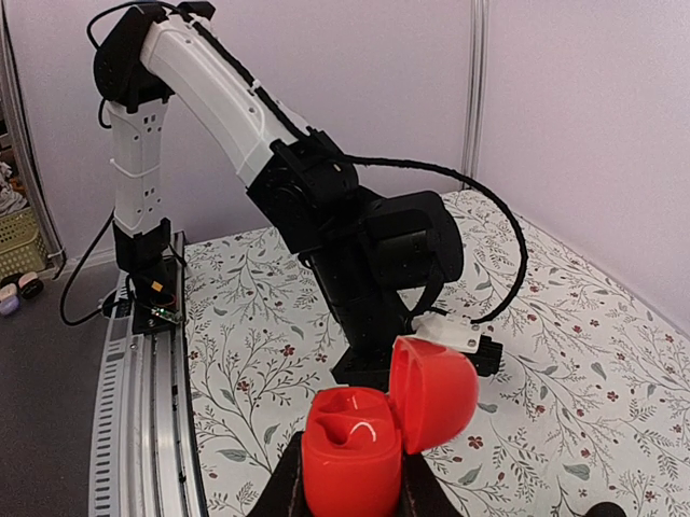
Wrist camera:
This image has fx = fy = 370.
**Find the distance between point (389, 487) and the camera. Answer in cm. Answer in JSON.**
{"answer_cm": 6.1}

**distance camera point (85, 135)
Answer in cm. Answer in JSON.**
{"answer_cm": 56.3}

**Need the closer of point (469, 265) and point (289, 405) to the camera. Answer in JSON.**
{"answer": "point (289, 405)"}

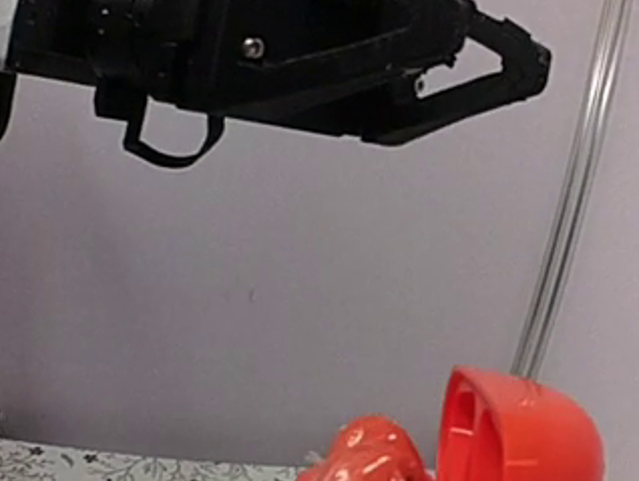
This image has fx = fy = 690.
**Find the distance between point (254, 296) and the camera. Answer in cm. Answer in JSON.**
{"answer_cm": 85.2}

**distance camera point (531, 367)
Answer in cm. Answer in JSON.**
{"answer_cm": 99.6}

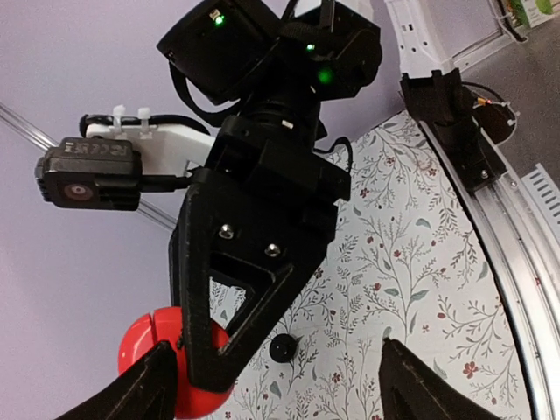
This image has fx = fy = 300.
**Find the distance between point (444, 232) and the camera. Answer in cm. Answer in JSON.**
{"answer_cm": 36.8}

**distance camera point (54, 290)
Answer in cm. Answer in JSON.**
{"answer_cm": 53.3}

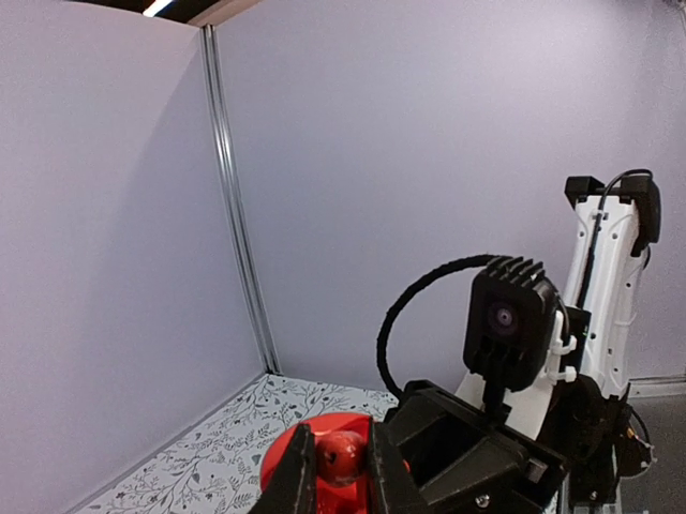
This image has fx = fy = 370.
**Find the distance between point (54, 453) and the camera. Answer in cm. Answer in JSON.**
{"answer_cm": 44.3}

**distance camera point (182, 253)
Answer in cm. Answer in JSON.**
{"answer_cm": 76.6}

